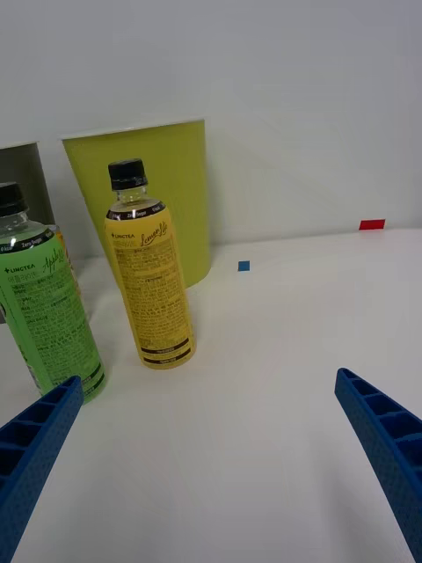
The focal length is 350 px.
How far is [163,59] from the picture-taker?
0.524 m

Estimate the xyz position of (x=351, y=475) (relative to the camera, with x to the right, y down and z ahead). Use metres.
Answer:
(0.100, 0.136, 0.241)

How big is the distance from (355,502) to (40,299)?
271mm

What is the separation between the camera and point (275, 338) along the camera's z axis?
390 mm

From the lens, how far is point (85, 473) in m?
0.267

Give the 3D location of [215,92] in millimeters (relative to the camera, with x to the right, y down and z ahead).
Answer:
(10, -301, 544)

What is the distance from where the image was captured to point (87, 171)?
42.6 cm

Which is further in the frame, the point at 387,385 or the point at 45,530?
the point at 387,385

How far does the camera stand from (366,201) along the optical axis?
0.621 meters

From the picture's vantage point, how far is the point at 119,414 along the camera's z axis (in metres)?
0.317

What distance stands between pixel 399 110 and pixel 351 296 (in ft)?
1.092

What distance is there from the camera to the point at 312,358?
1.158 ft

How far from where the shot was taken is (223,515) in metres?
0.228

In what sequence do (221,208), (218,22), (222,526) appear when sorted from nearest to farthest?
(222,526)
(218,22)
(221,208)

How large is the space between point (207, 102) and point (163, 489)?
535mm

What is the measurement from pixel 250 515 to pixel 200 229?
37.5 centimetres

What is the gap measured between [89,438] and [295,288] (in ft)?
1.041

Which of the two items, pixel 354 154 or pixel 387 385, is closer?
pixel 387 385

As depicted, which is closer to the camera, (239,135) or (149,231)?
(149,231)

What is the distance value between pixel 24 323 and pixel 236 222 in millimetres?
446

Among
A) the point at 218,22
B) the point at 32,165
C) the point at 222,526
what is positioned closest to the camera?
the point at 222,526

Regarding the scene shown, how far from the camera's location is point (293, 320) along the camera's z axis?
1.364ft

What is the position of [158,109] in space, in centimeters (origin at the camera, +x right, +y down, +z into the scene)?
(-8.3, -28.2, 56.0)
